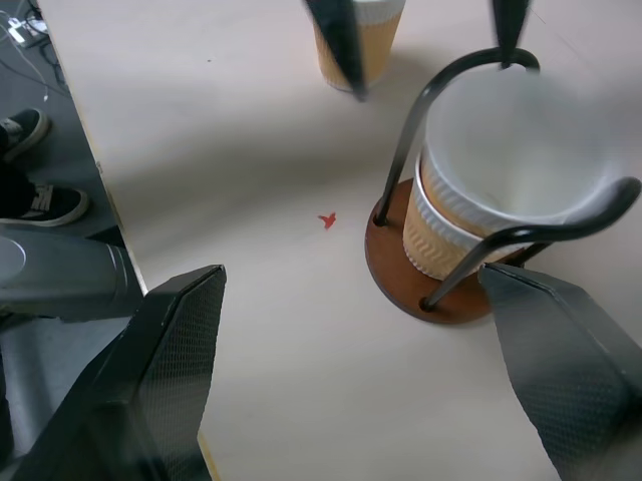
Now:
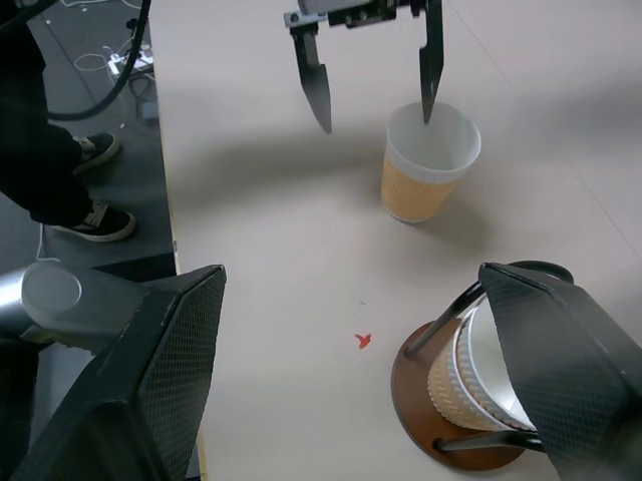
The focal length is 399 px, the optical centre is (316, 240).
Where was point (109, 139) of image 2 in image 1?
[35, 116]
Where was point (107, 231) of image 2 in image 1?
[60, 214]
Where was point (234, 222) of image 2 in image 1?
[162, 130]
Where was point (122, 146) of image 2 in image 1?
[52, 121]
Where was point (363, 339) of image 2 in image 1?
[328, 219]
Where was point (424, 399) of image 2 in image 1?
[403, 263]
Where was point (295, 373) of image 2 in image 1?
[261, 269]
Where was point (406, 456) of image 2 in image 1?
[395, 324]
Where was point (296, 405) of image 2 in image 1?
[268, 300]
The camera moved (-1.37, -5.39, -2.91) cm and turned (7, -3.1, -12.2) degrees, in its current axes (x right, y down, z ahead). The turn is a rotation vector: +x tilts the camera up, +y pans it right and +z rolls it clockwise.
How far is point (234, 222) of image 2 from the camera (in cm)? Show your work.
In image 1: (162, 130)
Lens distortion: small
Corrected for the turn = (162, 130) rotated by (-7, 3.1, 12.2) degrees = (211, 156)
Shift in y = 156 - 222 = -66 px
Pixels from centre = 156 - 240 = -84 px
Depth = (focal length · move down - pixels from centre · move ahead) / shift = (399 · (-5.39) - (-84) · (-2.91)) / (-66) = (-2150.61 - 244.44) / (-66) = -2395.05 / (-66) = 36.3 cm
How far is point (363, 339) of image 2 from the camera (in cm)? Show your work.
In image 1: (328, 219)
Lens distortion: small
Corrected for the turn = (328, 219) rotated by (-7, 3.1, 12.2) degrees = (349, 273)
Shift in y = 273 - 339 = -66 px
Pixels from centre = 273 - 240 = 33 px
Depth = (focal length · move down - pixels from centre · move ahead) / shift = (399 · (-5.39) - 33 · (-2.91)) / (-66) = (-2150.61 - (-96.03)) / (-66) = -2054.58 / (-66) = 31.1 cm
